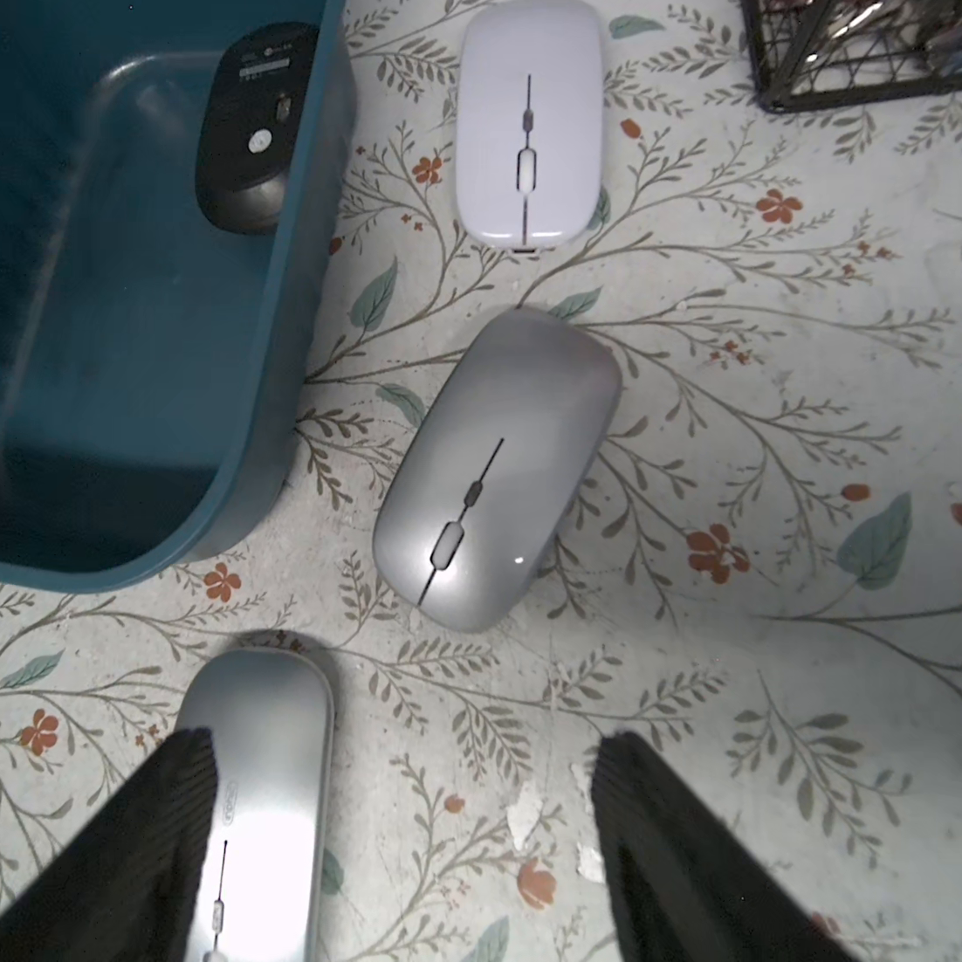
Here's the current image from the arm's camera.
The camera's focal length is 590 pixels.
my fingertips and the grey mouse near (513, 429), less than 80 millimetres apart? Answer: No.
The gripper needs to line up with the teal storage box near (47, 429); what side-to-side move does that take? Tell me briefly. Answer: 160 millimetres left, roughly.
Is the white mouse near (531, 65) less than 100 millimetres from where the fingers end? Answer: No.
Where along the depth axis is the teal storage box, counting from the camera? Tell me briefly. Answer: Close to 254 millimetres.
